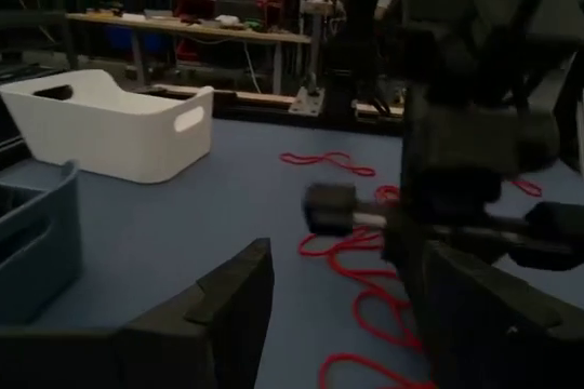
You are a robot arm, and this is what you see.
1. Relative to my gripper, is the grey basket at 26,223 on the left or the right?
left
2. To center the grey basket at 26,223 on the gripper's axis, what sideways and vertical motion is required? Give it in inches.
Go 6.8 inches left and 0.9 inches down.
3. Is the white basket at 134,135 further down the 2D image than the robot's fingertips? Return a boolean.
False.
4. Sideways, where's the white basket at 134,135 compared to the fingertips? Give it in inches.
From here, 7.7 inches left.
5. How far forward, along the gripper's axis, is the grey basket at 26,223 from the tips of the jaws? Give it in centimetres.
Around 7.9 centimetres to go.
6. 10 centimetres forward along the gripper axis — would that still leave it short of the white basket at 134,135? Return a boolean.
True
